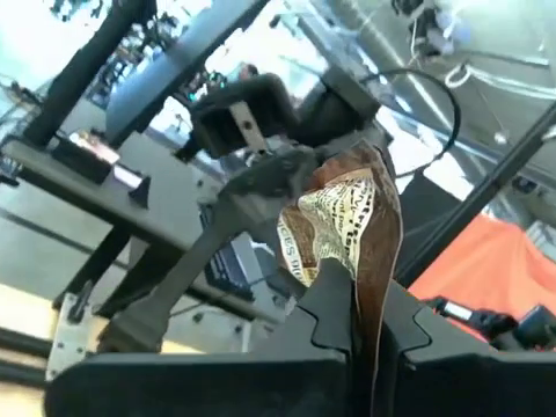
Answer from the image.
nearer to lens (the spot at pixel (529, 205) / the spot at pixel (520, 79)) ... the spot at pixel (520, 79)
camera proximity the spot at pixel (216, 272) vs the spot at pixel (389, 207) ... the spot at pixel (389, 207)
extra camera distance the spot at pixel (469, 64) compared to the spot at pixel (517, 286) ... 1.9 meters
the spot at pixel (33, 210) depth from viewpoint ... 2.0 meters
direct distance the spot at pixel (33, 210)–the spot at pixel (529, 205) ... 5.0 meters
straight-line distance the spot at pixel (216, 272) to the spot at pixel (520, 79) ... 3.7 meters
